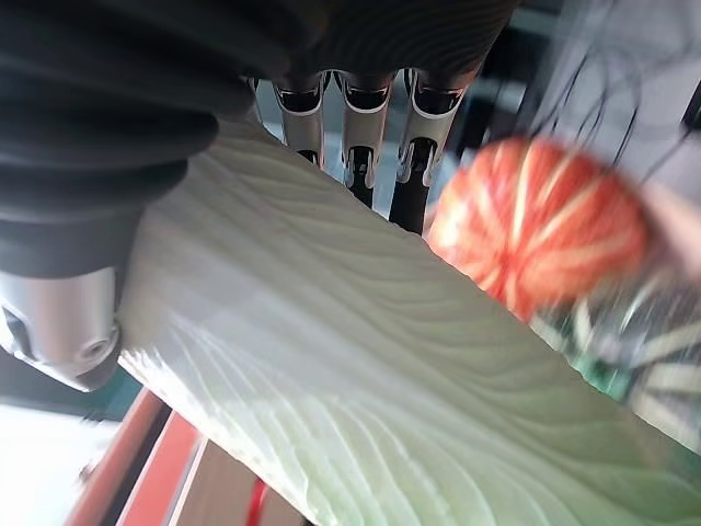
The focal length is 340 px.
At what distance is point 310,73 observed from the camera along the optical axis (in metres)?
0.08

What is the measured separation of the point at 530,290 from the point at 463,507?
0.41 m

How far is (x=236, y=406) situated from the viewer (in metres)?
0.09

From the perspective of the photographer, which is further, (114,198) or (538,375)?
(538,375)

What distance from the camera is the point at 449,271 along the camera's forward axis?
97 mm

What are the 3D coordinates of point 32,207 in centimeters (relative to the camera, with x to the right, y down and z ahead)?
(-4.7, -1.1, 5.5)

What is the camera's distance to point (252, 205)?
0.09 m

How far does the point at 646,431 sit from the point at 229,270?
0.12 metres

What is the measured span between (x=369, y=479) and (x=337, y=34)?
0.329 feet

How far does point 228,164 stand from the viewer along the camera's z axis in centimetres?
8.8

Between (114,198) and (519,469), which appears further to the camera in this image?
(519,469)

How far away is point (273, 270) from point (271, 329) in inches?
0.58

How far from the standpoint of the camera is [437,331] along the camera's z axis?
9.0cm

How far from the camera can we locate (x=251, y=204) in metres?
0.09

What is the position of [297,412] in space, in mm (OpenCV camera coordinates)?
(-9, 34, 88)

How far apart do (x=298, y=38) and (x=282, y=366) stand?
0.229 feet

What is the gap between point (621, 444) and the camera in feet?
0.28

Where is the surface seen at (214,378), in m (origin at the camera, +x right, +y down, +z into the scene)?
(-0.031, 0.026, 0.090)

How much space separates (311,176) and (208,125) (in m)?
0.03

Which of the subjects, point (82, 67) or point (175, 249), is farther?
point (175, 249)

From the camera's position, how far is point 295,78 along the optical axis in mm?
93
